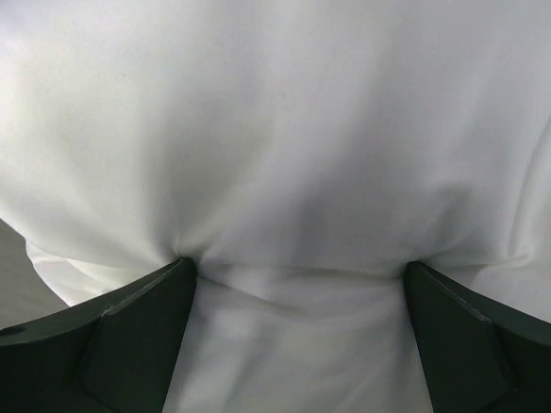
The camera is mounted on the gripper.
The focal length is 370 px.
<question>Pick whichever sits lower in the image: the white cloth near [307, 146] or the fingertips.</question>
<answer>The fingertips.</answer>
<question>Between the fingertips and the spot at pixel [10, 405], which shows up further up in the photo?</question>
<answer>The fingertips.</answer>
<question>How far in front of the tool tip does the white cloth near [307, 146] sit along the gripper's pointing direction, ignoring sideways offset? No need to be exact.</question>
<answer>Roughly 1 in.</answer>
